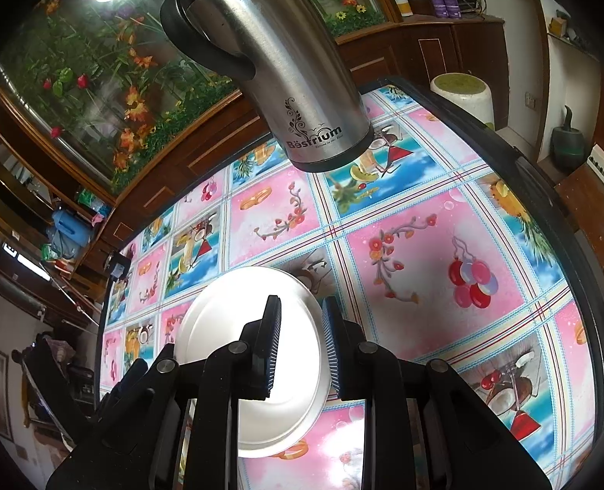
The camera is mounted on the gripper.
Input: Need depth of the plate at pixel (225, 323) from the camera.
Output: About 8.0 inches
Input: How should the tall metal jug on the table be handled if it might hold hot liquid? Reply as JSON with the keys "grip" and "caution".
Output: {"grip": "hold it by its black handle", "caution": "keep it upright and move it slowly to avoid spills"}
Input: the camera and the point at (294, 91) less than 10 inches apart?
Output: Yes
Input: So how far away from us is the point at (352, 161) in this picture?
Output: About 10.7 inches
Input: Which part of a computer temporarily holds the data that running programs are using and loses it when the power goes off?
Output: RAM (main memory)
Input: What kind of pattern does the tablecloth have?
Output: It has a patchwork of pink and blue squares printed with fruit, sprigs and drinks, separated by striped bands.
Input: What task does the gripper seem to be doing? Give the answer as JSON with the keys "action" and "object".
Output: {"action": "reaching to grasp", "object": "round white dish"}
